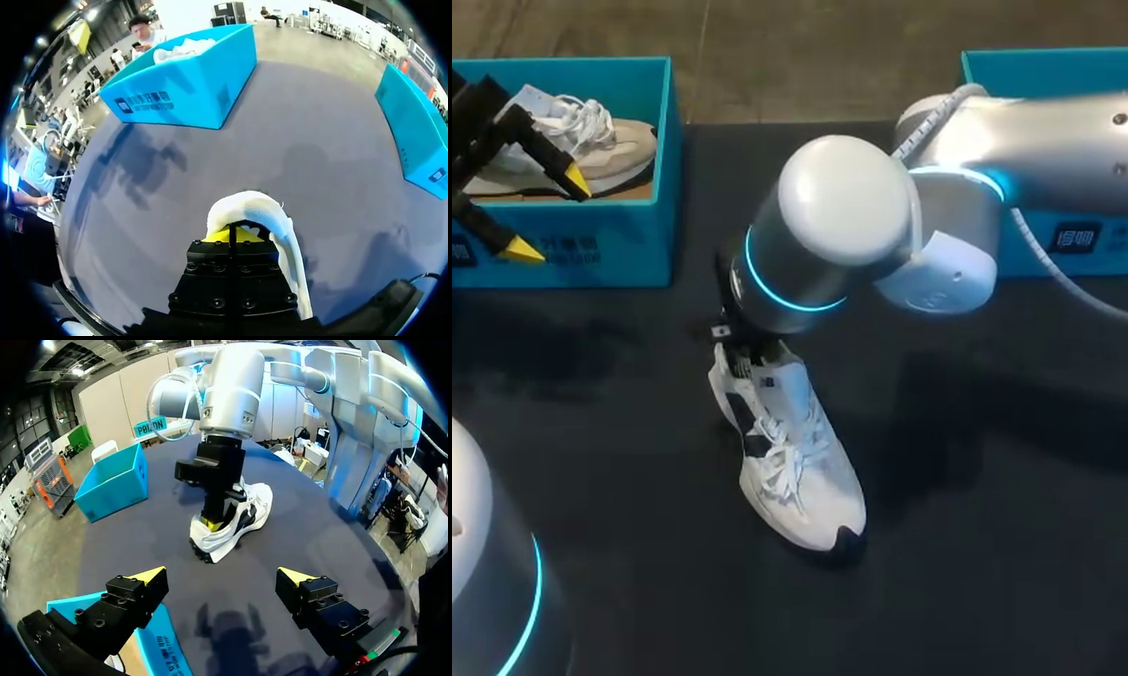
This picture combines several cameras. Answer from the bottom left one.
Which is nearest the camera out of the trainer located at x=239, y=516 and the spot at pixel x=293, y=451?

The trainer located at x=239, y=516.

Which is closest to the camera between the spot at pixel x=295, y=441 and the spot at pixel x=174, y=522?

The spot at pixel x=174, y=522.

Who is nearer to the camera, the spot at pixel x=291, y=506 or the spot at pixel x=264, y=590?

The spot at pixel x=264, y=590.

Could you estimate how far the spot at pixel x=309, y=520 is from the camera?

42.0 cm.

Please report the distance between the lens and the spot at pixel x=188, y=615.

26.2 cm.

